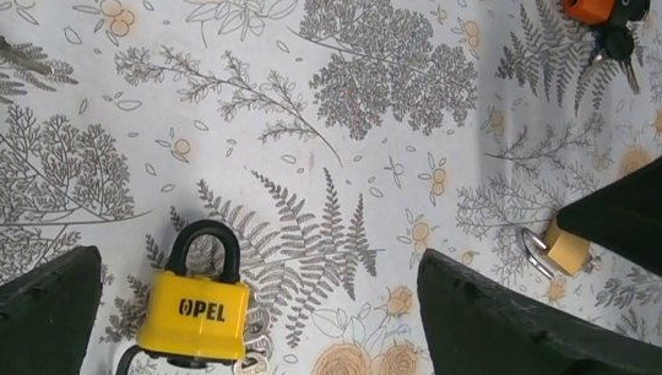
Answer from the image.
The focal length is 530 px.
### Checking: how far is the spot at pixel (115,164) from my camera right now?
roughly 236 mm

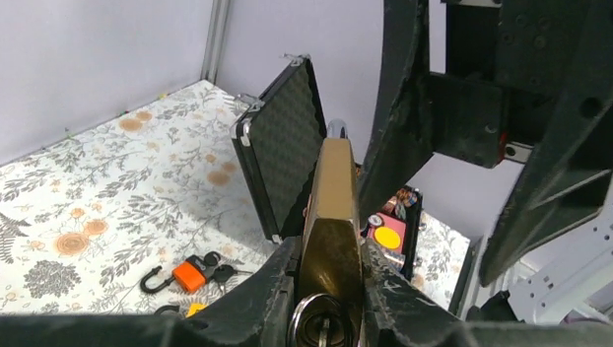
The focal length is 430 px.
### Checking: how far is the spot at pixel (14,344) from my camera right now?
roughly 34 mm

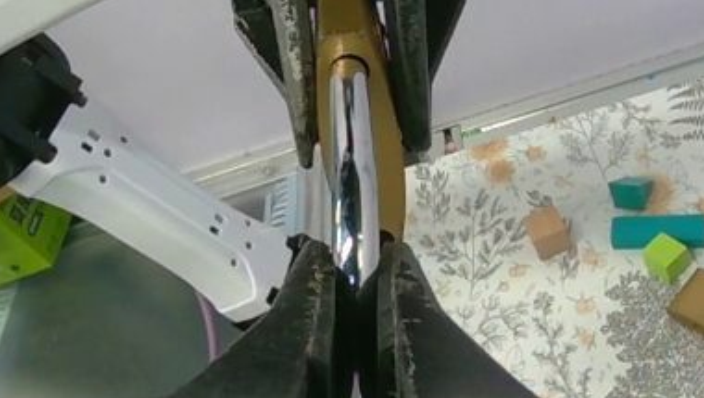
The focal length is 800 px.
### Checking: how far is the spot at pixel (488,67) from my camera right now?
roughly 859 mm

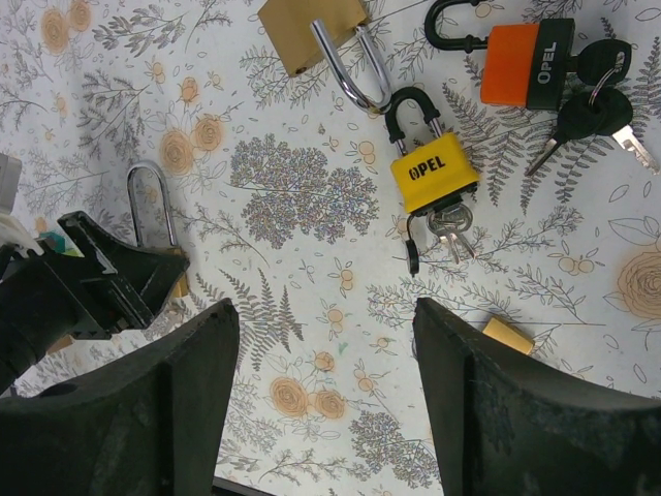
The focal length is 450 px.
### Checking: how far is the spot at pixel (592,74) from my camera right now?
roughly 233 mm

